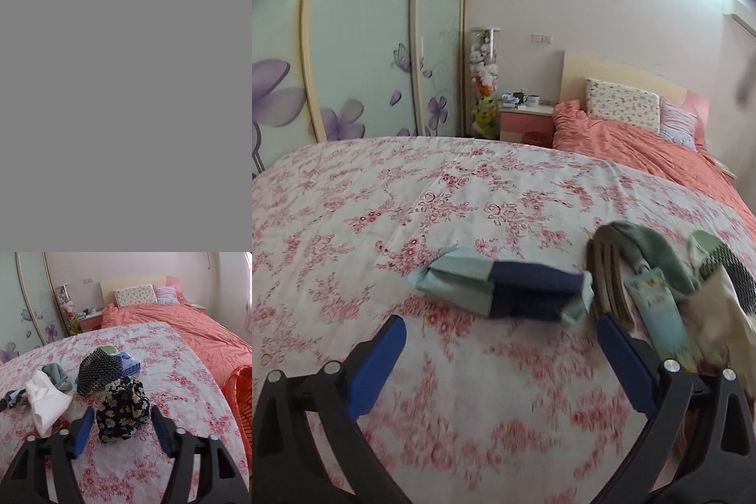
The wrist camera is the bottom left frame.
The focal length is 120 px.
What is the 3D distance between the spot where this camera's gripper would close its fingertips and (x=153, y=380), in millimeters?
89

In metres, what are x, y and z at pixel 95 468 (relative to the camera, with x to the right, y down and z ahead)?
(-0.035, 0.108, 0.109)

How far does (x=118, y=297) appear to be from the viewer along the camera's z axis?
157.5 centimetres

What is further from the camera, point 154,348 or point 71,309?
point 71,309

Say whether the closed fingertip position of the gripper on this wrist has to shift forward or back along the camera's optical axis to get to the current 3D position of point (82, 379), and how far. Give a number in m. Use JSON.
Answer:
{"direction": "forward", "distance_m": 0.056}

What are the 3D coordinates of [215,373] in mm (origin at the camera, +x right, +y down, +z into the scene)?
(465, -22, 497)

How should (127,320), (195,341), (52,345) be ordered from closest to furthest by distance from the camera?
(52,345) → (195,341) → (127,320)

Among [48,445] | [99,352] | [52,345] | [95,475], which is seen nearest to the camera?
[48,445]

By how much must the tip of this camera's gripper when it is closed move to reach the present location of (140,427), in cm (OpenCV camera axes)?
(2.1, 2.6, 1.4)

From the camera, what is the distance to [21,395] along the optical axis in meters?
0.192

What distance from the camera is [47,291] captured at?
1296 millimetres

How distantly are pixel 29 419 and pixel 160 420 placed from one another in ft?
0.757

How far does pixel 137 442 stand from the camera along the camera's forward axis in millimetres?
129

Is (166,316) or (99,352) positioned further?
(166,316)

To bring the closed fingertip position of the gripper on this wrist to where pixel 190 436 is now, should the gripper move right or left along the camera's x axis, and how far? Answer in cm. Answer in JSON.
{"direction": "right", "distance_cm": 4.8}

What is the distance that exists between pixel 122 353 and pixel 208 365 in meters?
0.548

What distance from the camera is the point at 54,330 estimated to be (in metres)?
1.633

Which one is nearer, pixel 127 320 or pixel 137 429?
pixel 137 429

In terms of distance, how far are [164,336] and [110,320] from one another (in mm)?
1117

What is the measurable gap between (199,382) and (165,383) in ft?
0.203

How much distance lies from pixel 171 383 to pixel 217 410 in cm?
9.0

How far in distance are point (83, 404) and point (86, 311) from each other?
2.099m

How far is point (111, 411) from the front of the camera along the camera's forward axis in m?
0.111

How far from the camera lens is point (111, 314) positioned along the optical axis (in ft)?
4.556

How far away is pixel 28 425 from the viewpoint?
0.506 feet

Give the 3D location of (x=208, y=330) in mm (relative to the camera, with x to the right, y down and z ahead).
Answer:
(772, -440, 868)

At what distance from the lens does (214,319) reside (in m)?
2.088
